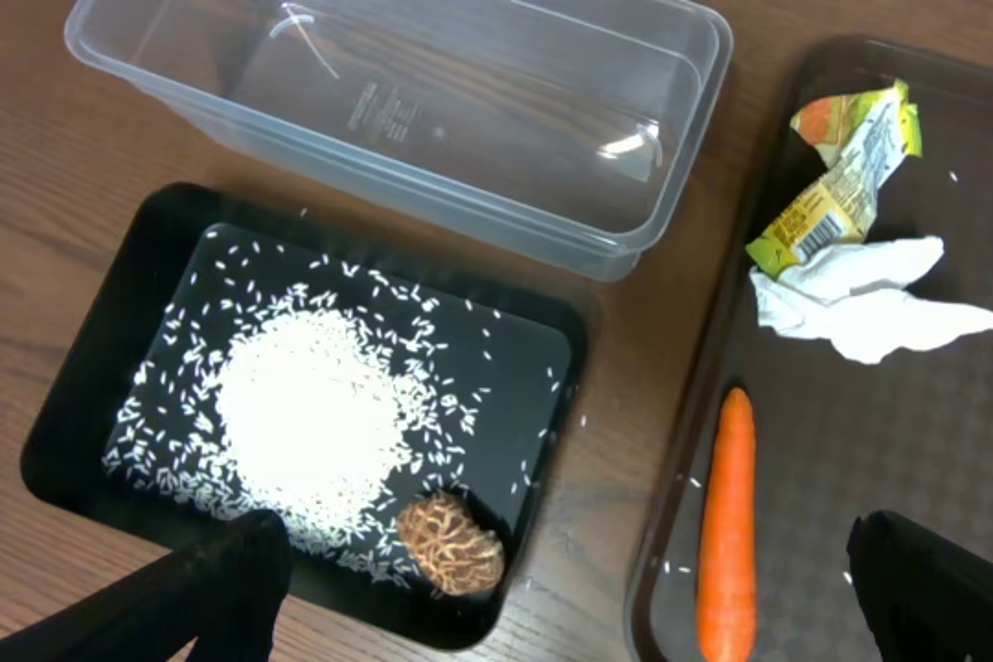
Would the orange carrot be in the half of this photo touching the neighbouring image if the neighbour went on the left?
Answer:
no
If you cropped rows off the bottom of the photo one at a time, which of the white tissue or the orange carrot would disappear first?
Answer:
the orange carrot
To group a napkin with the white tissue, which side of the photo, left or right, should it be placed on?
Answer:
right
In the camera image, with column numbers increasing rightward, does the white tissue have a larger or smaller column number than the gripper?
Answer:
larger
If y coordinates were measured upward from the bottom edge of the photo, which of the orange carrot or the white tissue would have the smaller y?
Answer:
the orange carrot
